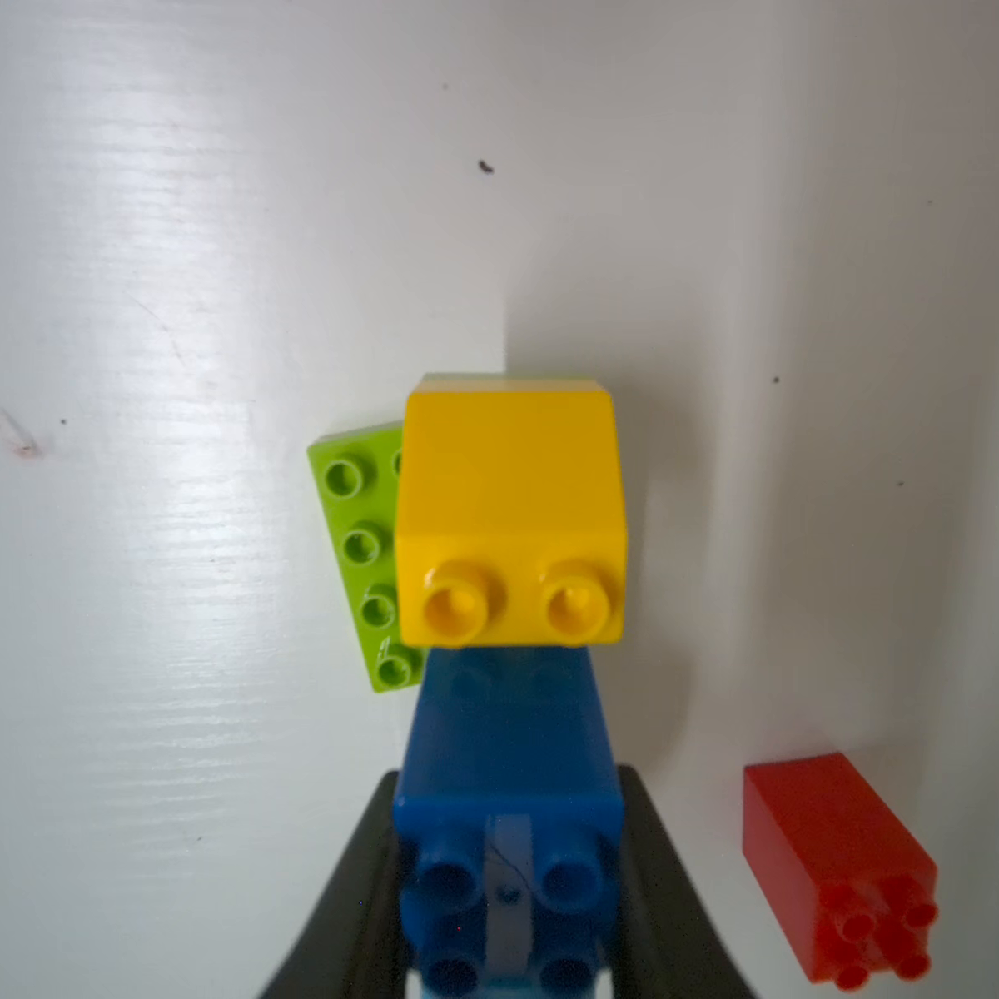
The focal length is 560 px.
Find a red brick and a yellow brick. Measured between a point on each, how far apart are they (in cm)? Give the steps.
Red brick: pixel (832, 857), depth ≈ 14.4 cm
Yellow brick: pixel (511, 510), depth ≈ 8.4 cm
Difference across the image ≈ 12.0 cm
Depth difference = 14.4 - 8.4 = 6.0 cm
Total distance = sqrt(difference across the image^2 + depth difference^2) = sqrt(12.0^2 + 6.0^2) = 13.4 cm
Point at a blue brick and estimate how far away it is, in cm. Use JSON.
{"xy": [506, 743], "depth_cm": 8.3}
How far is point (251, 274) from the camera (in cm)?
12.4
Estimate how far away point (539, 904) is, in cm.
7.6
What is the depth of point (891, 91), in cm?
12.5
